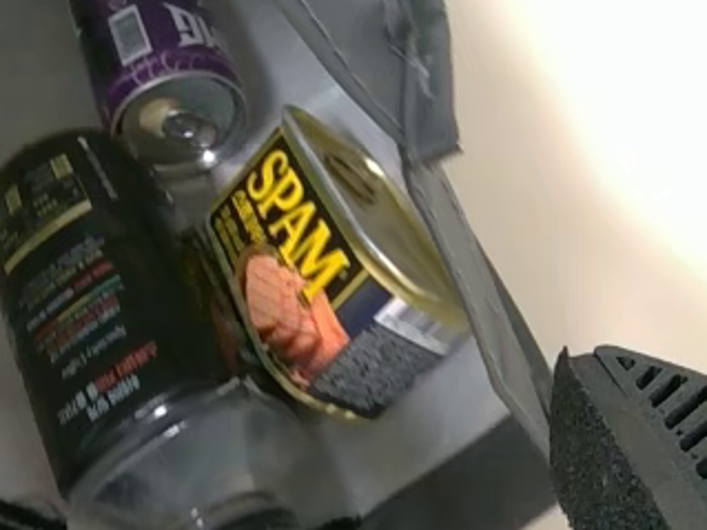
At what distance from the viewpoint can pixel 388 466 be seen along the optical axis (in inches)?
10.78

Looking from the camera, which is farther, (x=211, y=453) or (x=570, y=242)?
(x=570, y=242)

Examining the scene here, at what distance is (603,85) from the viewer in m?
0.386

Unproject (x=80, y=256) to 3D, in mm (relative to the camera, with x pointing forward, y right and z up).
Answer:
(257, -81, 2)

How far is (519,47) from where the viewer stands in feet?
1.307

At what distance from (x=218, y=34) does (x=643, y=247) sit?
0.188 meters

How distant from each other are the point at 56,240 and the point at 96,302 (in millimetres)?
30

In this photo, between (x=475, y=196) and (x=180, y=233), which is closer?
(x=180, y=233)

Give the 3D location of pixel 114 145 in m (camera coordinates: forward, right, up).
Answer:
(0.298, -0.082, 0.041)

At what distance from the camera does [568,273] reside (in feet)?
1.098

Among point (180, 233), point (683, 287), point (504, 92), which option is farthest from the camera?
point (504, 92)

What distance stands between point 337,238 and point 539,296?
109 millimetres

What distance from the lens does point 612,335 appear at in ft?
1.049

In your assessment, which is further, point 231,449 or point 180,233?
point 180,233

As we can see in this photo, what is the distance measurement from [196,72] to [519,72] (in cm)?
14.6

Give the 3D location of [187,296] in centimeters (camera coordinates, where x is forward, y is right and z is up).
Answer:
(25.2, -4.8, -0.9)

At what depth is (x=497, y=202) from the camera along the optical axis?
35.2 cm

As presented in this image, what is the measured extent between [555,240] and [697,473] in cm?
26.0

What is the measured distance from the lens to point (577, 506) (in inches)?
4.26

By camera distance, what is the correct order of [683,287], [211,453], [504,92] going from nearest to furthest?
[211,453], [683,287], [504,92]

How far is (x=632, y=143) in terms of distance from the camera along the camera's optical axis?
1.213 feet

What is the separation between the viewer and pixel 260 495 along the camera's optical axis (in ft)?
0.762

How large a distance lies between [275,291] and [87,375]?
0.060 m
